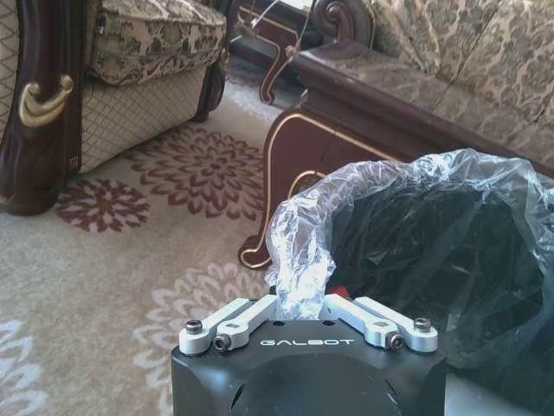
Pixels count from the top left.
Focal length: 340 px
- Tell me how far into the scene the spot at pixel <207, 187> sits, measured from the camera. Answer in mm.
- Maybe 1069 mm.
- For the spot at pixel <153, 107> and the spot at pixel <26, 217>, how much farther from the camera is the first, in mm?
- Roughly 270 mm.
- If I'm looking through this camera, how far away is the spot at pixel <367, 152>, in mm?
- 629 mm.
- Find the real distance, not the image one, between the spot at pixel <215, 210> and the spot at pixel <222, 178>. Answer in mm.
- Somewhere around 184 mm.
